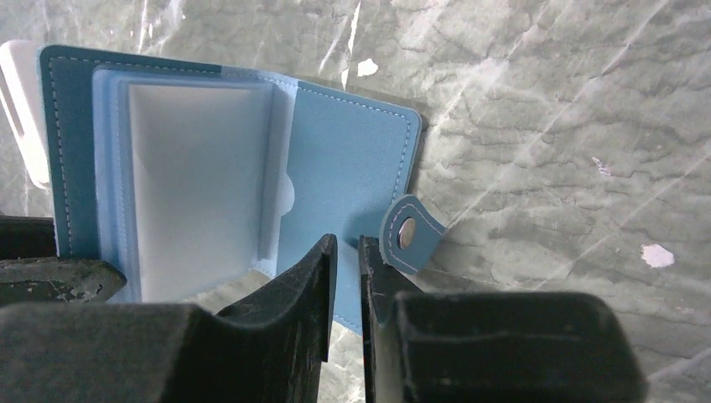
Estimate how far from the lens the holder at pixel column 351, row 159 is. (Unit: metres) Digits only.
0.150
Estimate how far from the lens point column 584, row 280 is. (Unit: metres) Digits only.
0.115
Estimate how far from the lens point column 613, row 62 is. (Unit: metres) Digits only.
0.100
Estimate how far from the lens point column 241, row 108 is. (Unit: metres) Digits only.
0.154
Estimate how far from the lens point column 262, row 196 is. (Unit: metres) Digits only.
0.182
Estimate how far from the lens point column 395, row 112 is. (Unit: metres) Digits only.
0.135
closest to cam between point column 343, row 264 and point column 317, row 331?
point column 317, row 331
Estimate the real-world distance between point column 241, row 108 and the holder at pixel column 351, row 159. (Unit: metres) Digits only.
0.052
